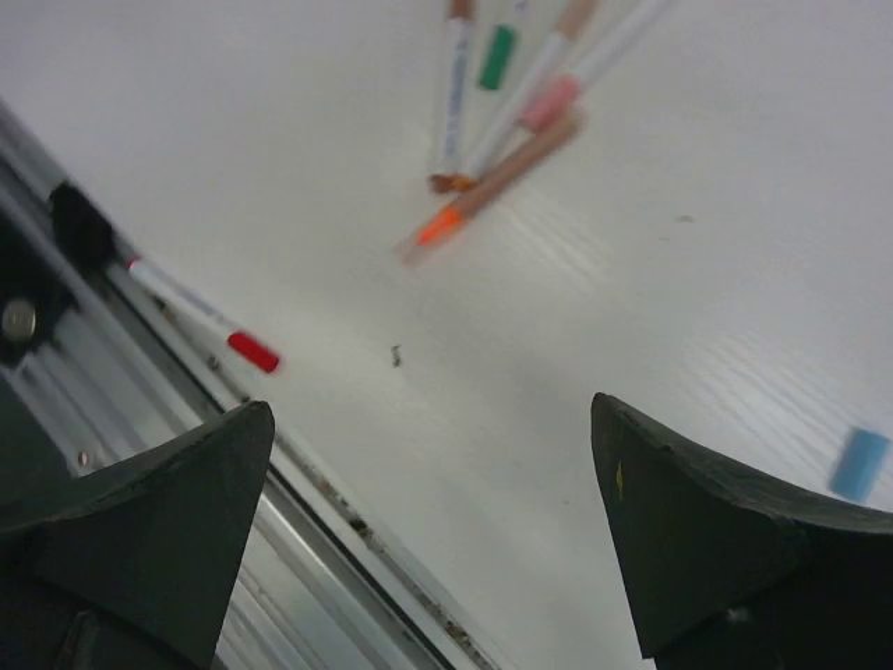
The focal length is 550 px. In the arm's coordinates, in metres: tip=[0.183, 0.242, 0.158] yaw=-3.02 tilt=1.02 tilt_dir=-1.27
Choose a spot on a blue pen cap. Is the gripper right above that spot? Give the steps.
Blue pen cap: at (863, 457)
Where the gripper would land: (515, 407)
Error right in the picture ~ 0.149 m
Error up in the picture ~ -0.022 m
Picture right, in the arm's axes = (cos(yaw), sin(yaw)) = (cos(-3.02), sin(-3.02)) = (-0.993, -0.121)
Picture up, in the arm's axes = (-sin(yaw), cos(yaw)) = (0.121, -0.993)
Move = error right * picture right + error up * picture up = 0.149 * (-0.993, -0.121) + (-0.022) * (0.121, -0.993) = (-0.151, 0.004) m
New position = tip + move = (0.183, 0.242) + (-0.151, 0.004) = (0.032, 0.246) m
Length of the move = sqrt((-0.151)**2 + 0.004**2) = 0.151 m
Lined up (within 0.02 m)? 0.151 >= 0.02, so no
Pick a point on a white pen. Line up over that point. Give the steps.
White pen: at (512, 103)
Where the gripper would land: (515, 407)
Error right in the picture ~ 0.005 m
Error up in the picture ~ 0.156 m
Picture right, in the arm's axes = (cos(yaw), sin(yaw)) = (cos(-3.02), sin(-3.02)) = (-0.993, -0.121)
Picture up, in the arm's axes = (-sin(yaw), cos(yaw)) = (0.121, -0.993)
Move = error right * picture right + error up * picture up = 0.005 * (-0.993, -0.121) + 0.156 * (0.121, -0.993) = (0.014, -0.156) m
New position = tip + move = (0.183, 0.242) + (0.014, -0.156) = (0.197, 0.086) m
Length of the move = sqrt(0.014**2 + (-0.156)**2) = 0.157 m
Lined up before moving (within 0.02 m)? 0.157 >= 0.02, so no
